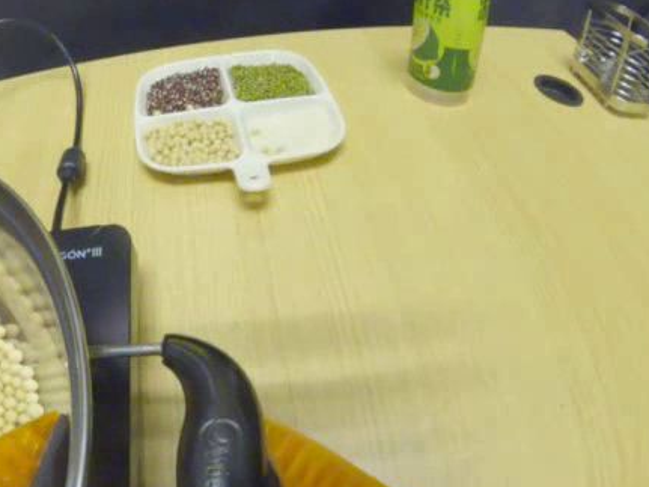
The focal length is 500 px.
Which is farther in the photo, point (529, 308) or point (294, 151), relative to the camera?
point (294, 151)

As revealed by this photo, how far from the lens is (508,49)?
50.7cm

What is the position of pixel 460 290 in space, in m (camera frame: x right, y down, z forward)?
(0.086, 0.031, 0.290)

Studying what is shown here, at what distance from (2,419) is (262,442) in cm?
11.1

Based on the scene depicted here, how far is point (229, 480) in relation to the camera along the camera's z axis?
9.9 centimetres

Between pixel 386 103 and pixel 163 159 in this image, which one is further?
pixel 386 103

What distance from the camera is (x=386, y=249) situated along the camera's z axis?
0.305m

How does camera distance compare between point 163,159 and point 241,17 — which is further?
point 241,17

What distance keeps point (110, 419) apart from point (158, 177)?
0.695ft

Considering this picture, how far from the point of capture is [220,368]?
123 millimetres

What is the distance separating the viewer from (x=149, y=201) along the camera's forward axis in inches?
12.31

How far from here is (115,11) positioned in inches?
18.29

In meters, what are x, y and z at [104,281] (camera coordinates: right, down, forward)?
(-0.103, 0.021, 0.211)

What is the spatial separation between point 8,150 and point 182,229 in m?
0.184

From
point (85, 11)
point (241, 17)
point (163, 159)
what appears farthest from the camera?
point (241, 17)

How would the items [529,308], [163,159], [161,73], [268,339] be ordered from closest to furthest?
[268,339], [529,308], [163,159], [161,73]

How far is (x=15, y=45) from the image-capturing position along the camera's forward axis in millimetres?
438

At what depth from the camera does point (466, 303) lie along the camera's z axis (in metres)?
0.284

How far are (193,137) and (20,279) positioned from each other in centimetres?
21.1

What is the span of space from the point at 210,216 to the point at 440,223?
6.11 inches

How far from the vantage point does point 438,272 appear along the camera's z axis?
297mm

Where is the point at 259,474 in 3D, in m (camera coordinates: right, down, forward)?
(-0.011, 0.062, 0.104)

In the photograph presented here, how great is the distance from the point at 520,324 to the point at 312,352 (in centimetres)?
13.1
